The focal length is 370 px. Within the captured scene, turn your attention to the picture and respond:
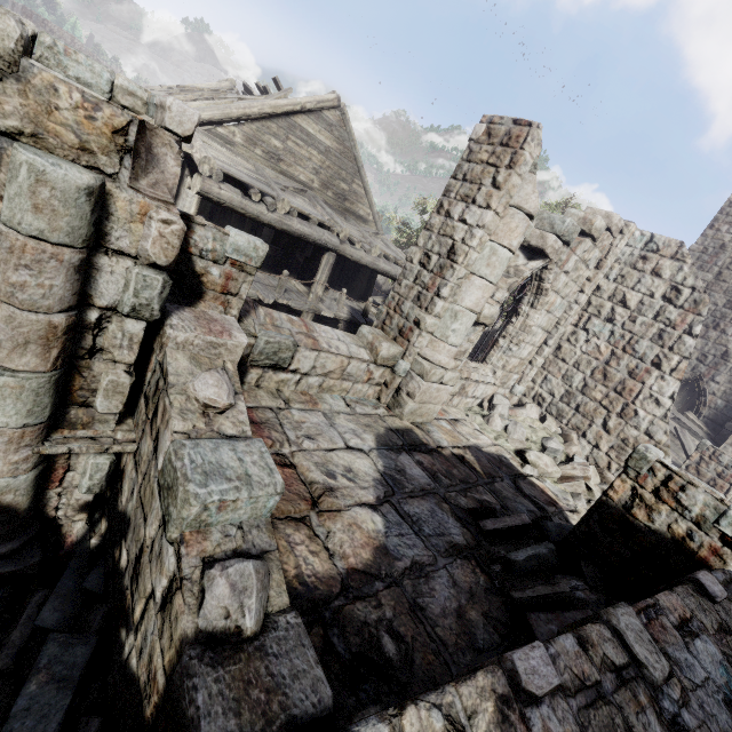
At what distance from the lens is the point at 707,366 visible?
1550 cm

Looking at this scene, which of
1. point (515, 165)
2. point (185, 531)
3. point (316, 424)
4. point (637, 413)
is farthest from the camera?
point (637, 413)

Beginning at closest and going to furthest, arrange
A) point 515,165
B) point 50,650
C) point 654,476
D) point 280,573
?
point 280,573 → point 50,650 → point 654,476 → point 515,165

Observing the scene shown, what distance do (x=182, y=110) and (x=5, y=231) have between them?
1753 millimetres

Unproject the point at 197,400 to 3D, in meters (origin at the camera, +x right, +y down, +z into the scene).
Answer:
(-1.47, 0.30, 3.19)

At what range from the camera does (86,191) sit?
2.43 m

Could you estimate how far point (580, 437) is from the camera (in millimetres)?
9688

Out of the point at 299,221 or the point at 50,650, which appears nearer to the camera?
the point at 50,650

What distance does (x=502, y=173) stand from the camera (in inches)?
239

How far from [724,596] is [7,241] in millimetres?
5982

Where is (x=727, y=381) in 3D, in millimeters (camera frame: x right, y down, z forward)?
(14820, 632, 14984)

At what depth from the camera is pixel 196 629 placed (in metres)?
2.19

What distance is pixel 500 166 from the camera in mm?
6113

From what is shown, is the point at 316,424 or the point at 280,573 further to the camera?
the point at 316,424

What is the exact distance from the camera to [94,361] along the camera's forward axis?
126 inches

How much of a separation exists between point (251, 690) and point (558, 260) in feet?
30.7

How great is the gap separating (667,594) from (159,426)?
4.33 meters

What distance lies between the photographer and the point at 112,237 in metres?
2.81

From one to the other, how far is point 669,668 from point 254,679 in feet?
8.39

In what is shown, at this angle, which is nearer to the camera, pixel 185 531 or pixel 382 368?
pixel 185 531

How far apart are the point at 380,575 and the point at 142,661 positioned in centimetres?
198

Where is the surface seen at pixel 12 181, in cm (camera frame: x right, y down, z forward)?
(-221, -115, 228)

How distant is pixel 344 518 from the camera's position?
159 inches
